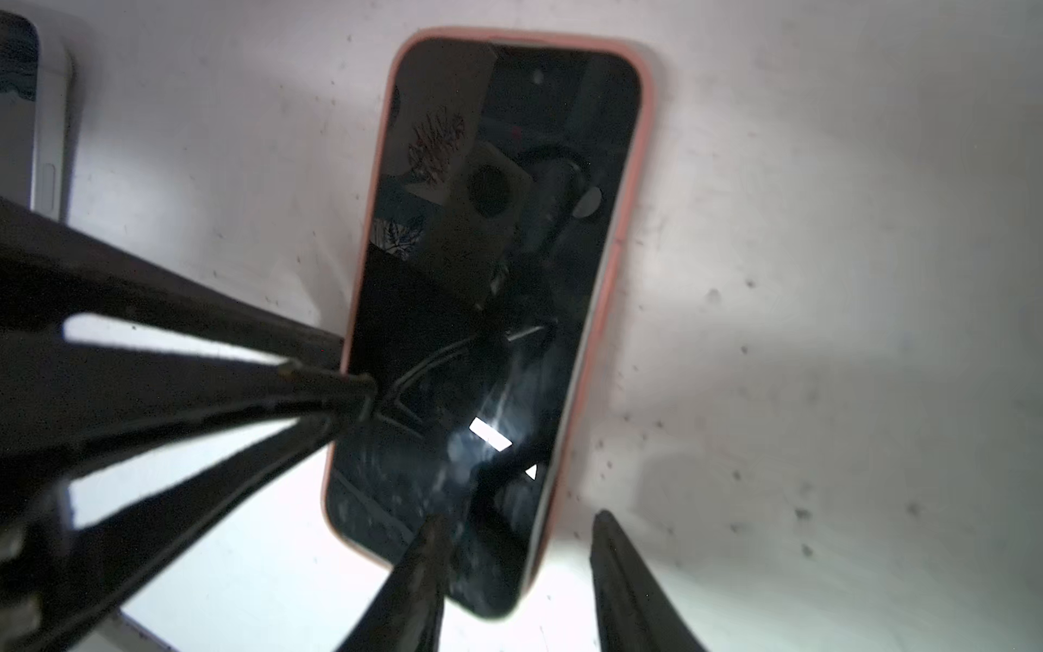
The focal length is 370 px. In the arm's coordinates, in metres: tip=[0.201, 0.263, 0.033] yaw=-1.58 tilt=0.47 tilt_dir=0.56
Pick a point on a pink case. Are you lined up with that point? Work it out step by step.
Pink case: at (522, 37)
Going straight down, the gripper lands at: (526, 505)
Gap right in the image: about -0.001 m
Gap up in the image: about 0.120 m
Image right, in the arm's axes = (cos(yaw), sin(yaw)) = (cos(-1.58), sin(-1.58)) = (-0.009, -1.000)
Image up, in the arm's axes = (-sin(yaw), cos(yaw)) = (1.000, -0.009)
Move = gap right * image right + gap up * image up = -0.001 * (-0.009, -1.000) + 0.120 * (1.000, -0.009) = (0.120, 0.000) m
New position = tip + move = (0.201, 0.263) + (0.120, 0.000) = (0.321, 0.263) m
Length of the move = sqrt(0.120^2 + 0.000^2) = 0.120 m
Lined up (within 0.02 m)? 0.120 >= 0.02, so no
